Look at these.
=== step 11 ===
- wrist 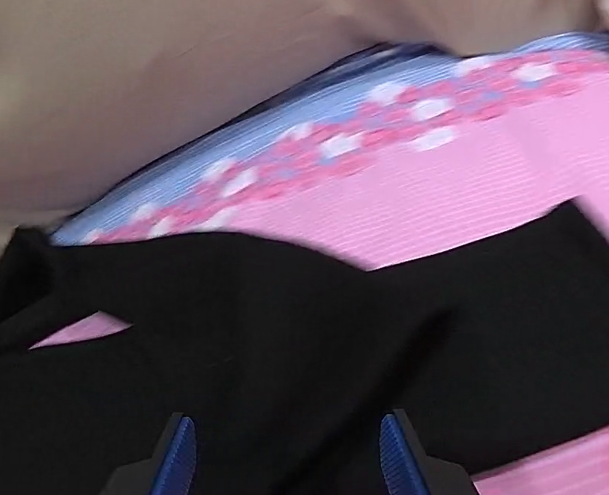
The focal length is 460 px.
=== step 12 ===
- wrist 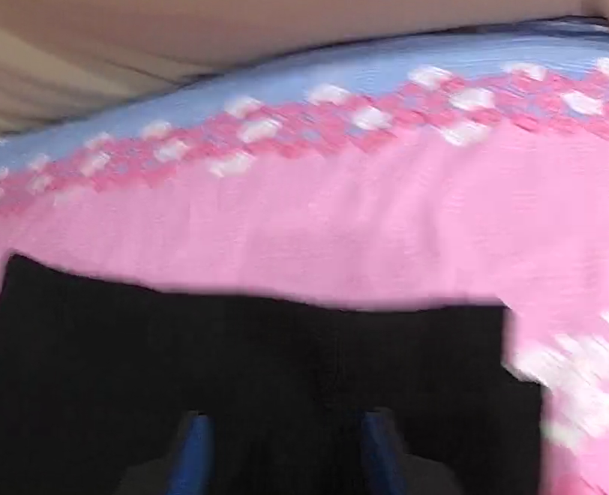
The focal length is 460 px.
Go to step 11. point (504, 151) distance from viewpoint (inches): 11.9
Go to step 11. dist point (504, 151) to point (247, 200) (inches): 8.5
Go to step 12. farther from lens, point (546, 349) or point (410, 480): point (546, 349)
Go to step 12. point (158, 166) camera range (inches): 16.4
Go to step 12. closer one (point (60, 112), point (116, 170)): point (116, 170)
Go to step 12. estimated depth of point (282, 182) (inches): 13.6
